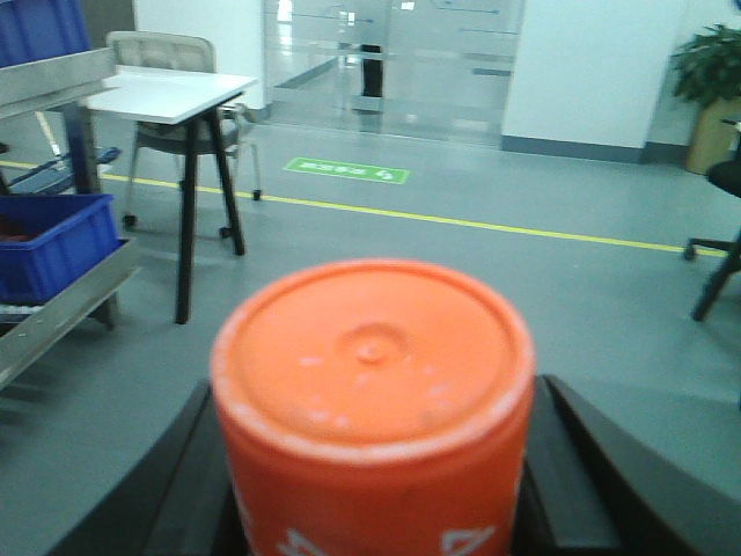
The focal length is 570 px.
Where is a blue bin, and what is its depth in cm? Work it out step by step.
Pixel: (73, 225)
Edges: (60, 195), (60, 291)
Size in the image = 291 - 195 = 96 px
Physical size ≈ 27.3 cm
Distance from the camera = focal length × physical size / size in the image = 570 × 27.3 / 96 = 162.1 cm
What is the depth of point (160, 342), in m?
1.887
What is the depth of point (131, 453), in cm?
144.5
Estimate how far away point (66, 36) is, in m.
1.618
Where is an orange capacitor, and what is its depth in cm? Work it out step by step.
Pixel: (372, 379)
Edges: (217, 407), (529, 407)
Size in the image = 529 - 217 = 312 px
Physical size ≈ 4.1 cm
Distance from the camera = focal length × physical size / size in the image = 570 × 4.1 / 312 = 7.5 cm
